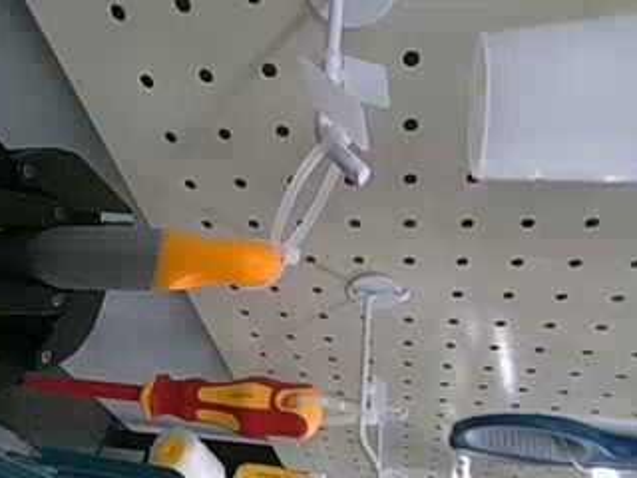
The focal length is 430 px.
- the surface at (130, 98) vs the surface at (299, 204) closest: the surface at (130, 98)
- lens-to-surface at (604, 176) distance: 8.4cm
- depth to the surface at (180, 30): 17.4cm
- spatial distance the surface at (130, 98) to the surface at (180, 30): 4.5cm
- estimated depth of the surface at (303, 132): 20.0cm
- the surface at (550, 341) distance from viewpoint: 28.4cm
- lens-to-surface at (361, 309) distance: 28.9cm
